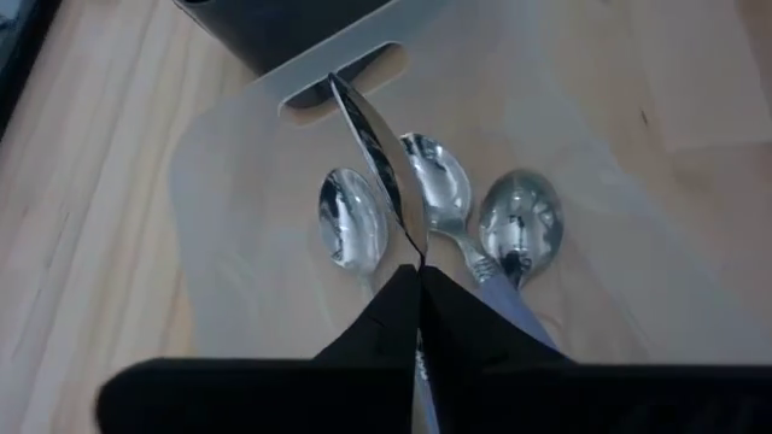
Side to side, the width of the silver spoon at x=521, y=212 is about 4.0 centimeters.
